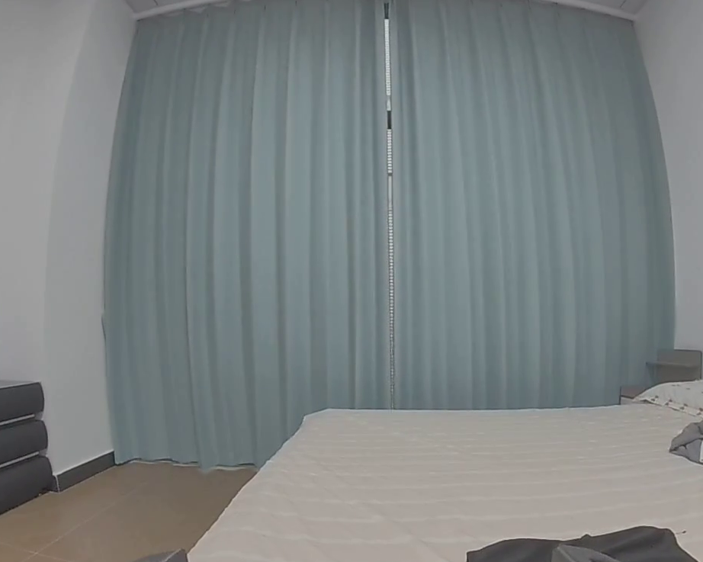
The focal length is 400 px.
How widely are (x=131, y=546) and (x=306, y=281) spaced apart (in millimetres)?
1426

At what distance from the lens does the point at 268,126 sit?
2183mm

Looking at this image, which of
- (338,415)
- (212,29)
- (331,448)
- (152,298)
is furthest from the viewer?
(212,29)

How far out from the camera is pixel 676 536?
41.3 centimetres

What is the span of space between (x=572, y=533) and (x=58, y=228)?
2.364 m

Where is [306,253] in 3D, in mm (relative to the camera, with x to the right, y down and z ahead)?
(-232, -145, 2055)

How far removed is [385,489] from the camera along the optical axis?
71.3cm

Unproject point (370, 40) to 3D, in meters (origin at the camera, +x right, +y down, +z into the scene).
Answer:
(0.103, -1.431, 2.223)

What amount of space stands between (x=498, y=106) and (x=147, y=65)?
216.1cm

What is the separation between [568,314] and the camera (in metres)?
1.913

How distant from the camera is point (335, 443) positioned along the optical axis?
1.094 meters

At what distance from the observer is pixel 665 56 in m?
1.922

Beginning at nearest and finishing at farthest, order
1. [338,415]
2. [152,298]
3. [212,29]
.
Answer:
[338,415] < [152,298] < [212,29]

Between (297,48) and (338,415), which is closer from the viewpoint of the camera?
(338,415)

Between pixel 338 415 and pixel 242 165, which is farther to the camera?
pixel 242 165

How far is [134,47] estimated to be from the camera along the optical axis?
7.750ft

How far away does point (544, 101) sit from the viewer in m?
2.112

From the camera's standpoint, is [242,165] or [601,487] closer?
[601,487]

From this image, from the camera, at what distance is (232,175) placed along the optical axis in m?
2.156

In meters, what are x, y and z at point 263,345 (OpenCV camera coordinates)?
(-0.458, 0.321, 2.006)

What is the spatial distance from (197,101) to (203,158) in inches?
15.49

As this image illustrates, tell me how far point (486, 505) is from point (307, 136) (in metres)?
2.008

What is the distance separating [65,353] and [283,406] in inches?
46.64
